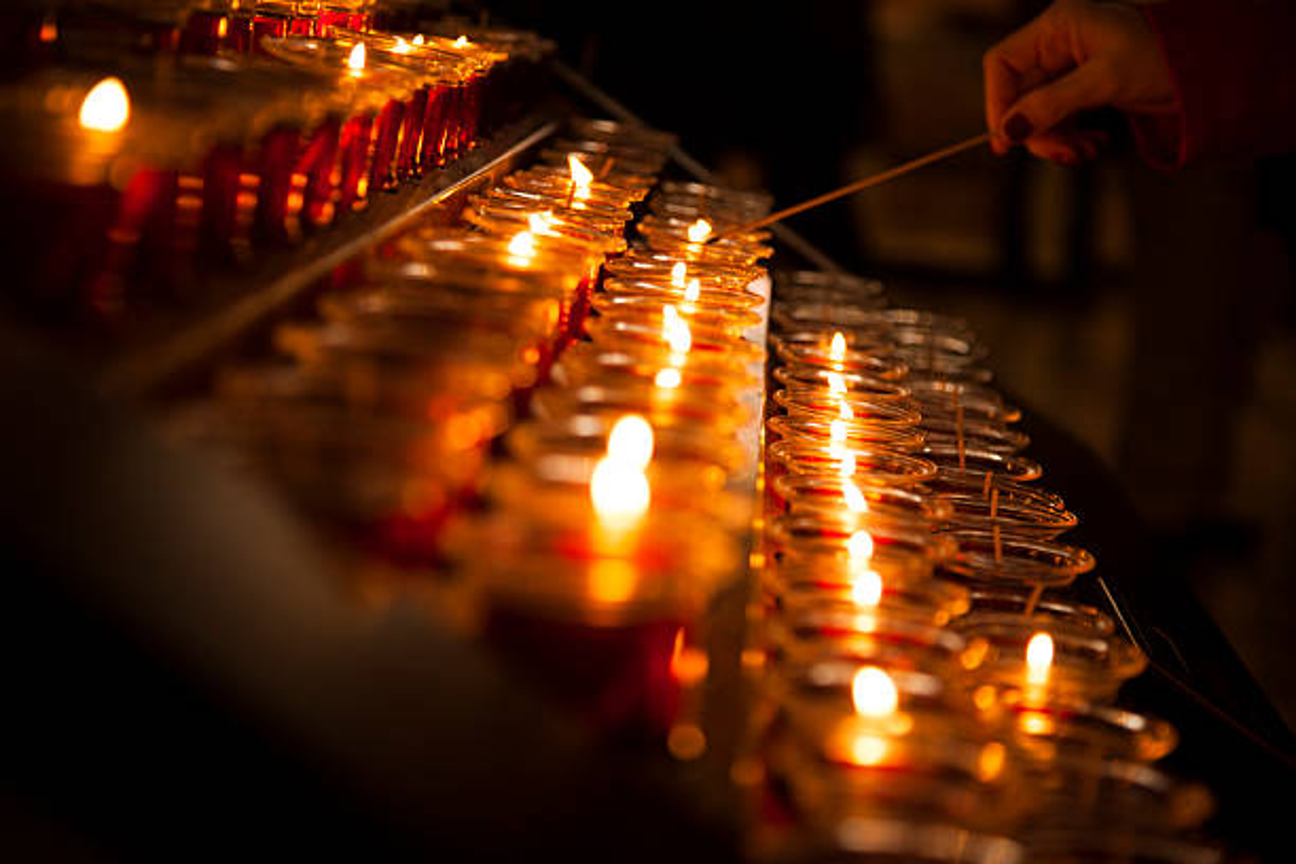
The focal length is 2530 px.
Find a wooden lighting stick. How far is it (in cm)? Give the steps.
Location: (854, 187)
Edge pixels: (708, 242), (990, 136)
Apparent size = √((990 − 708)² + (242 − 136)²) = 301 px
Actual size ≈ 19.0 cm
Distance from the camera = focal length × actual size ÷ apparent size = 2530 × 19.0 ÷ 301 = 159.7 cm
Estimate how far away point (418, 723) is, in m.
0.841
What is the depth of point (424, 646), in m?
0.862
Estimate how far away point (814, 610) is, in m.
1.058
